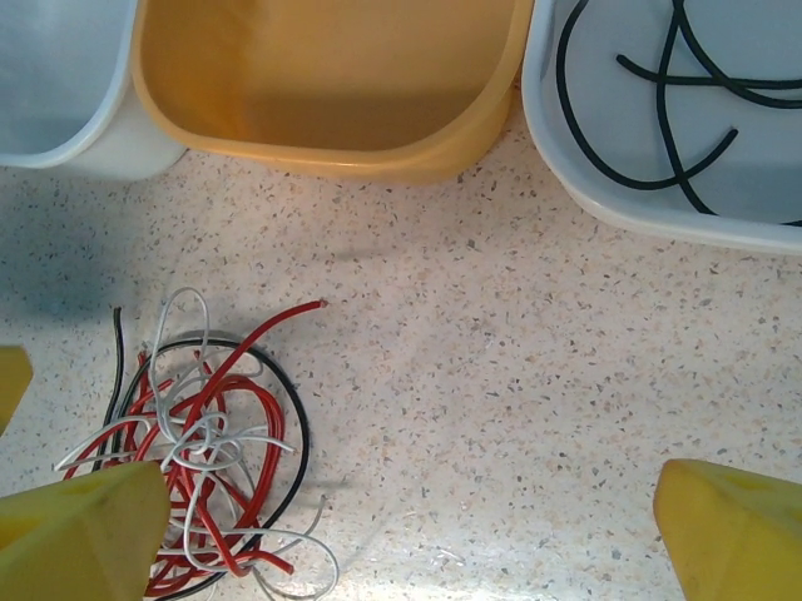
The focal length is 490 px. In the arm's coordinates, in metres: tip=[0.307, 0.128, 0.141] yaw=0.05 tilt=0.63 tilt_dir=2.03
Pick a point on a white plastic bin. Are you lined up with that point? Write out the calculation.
White plastic bin: at (73, 118)
Where the gripper would land if it went straight down: (491, 415)
Error right in the picture ~ -0.246 m
Error up in the picture ~ 0.173 m
Picture right, in the arm's axes = (cos(yaw), sin(yaw)) = (cos(0.05), sin(0.05)) = (0.999, 0.050)
Picture up, in the arm's axes = (-sin(yaw), cos(yaw)) = (-0.050, 0.999)
Move = error right * picture right + error up * picture up = -0.246 * (0.999, 0.050) + 0.173 * (-0.050, 0.999) = (-0.254, 0.161) m
New position = tip + move = (0.307, 0.128) + (-0.254, 0.161) = (0.053, 0.289) m
Distance to move = sqrt((-0.254)**2 + 0.161**2) = 0.301 m
Lined up (within 0.02 m)? 0.301 >= 0.02, so no
